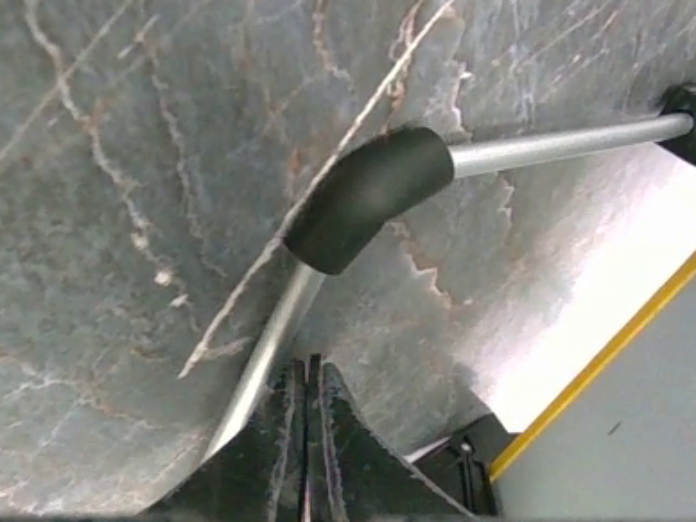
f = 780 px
In the actual world, the black rubber elbow at (393, 171) is how far from the thin metal rod at (488, 156)? Round it.
The estimated distance from the thin metal rod at (488, 156) to the black rubber elbow at (393, 171) is 3 centimeters.

The black rubber elbow at (393, 171) — depth? Round it.
Seen from the camera, the black rubber elbow at (393, 171) lies at a depth of 11 centimeters.

How far does the thin metal rod at (488, 156) lie from the point of view of this shot? Round it.
In camera coordinates, the thin metal rod at (488, 156) has a depth of 13 centimeters.

How long does the black rubber elbow at (393, 171) measure from end to end? Round it.
The maximum extent of the black rubber elbow at (393, 171) is roughly 3 centimeters.

